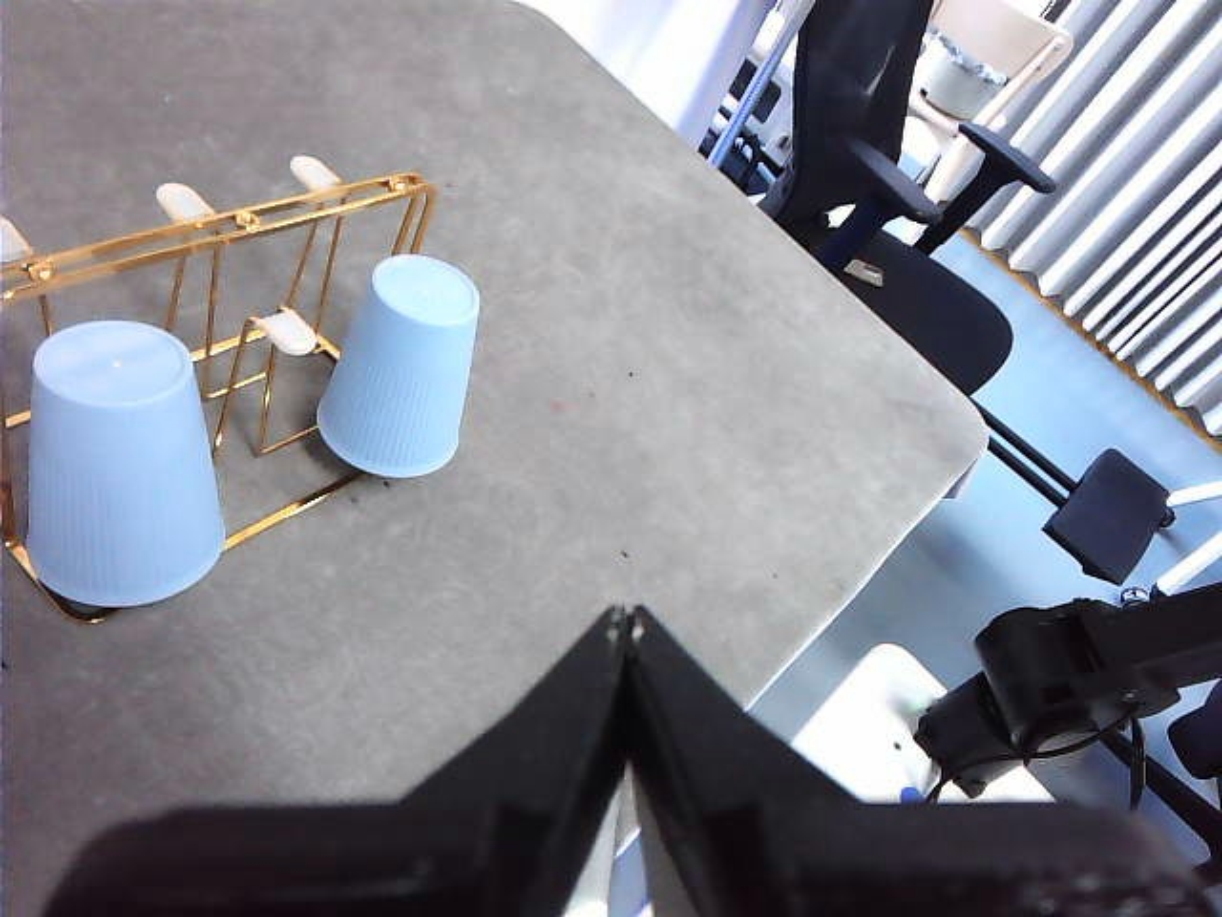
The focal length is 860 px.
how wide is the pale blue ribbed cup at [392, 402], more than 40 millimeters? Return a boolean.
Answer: true
